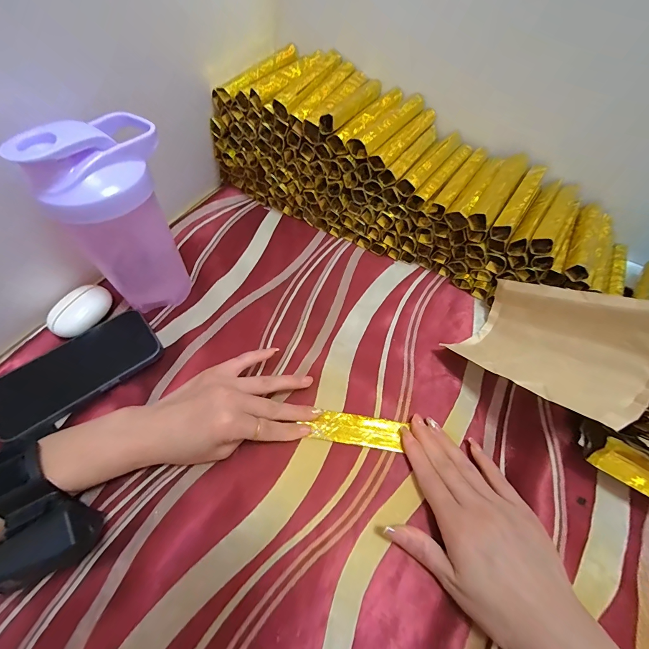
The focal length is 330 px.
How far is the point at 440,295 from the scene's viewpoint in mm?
392

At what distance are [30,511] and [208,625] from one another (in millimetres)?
146

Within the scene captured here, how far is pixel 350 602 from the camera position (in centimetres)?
23.5

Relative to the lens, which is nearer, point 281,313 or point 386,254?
point 281,313

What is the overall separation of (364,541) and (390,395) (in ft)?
0.41

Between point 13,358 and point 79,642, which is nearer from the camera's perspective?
point 79,642

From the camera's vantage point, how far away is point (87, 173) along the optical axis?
0.792 ft

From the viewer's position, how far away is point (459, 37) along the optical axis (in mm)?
448

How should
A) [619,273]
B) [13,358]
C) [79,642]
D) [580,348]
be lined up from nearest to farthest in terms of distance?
[79,642]
[580,348]
[13,358]
[619,273]

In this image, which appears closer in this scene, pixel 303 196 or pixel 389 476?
pixel 389 476

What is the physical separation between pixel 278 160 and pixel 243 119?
6.0cm

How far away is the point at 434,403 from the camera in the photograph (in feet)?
1.03

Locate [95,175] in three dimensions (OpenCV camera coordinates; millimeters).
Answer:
(-172, -112, 244)

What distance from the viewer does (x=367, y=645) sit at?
0.733 ft

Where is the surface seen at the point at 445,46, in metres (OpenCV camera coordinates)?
(0.168, -0.388, 0.454)

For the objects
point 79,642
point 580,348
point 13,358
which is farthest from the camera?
point 13,358

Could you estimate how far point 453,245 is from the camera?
1.233 feet

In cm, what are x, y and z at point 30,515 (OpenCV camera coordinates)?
(-20.3, 13.2, 22.5)

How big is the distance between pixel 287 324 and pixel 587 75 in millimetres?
504

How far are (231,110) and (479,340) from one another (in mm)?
393

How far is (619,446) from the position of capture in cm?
25.2

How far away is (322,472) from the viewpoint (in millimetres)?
281

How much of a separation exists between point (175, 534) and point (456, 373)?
0.28 meters
